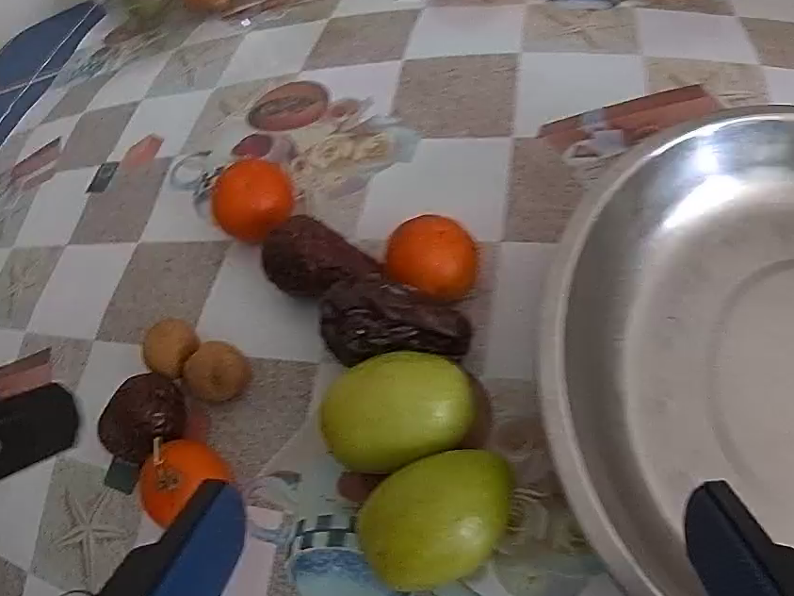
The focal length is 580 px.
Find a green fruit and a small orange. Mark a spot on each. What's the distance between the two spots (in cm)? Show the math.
Green fruit: at (428, 527), depth ≈ 15.6 cm
Small orange: at (433, 255), depth ≈ 20.8 cm
Difference across the image ≈ 8.2 cm
Depth difference = 20.8 − 15.6 = 5.2 cm
Total distance = √(difference across the image² + depth difference²) = √(8.2² + 5.2²) = 9.7 cm
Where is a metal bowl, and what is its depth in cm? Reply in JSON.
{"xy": [784, 306], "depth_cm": 20.4}
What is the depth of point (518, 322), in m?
0.220
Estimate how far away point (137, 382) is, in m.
0.205
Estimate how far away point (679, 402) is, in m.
0.193
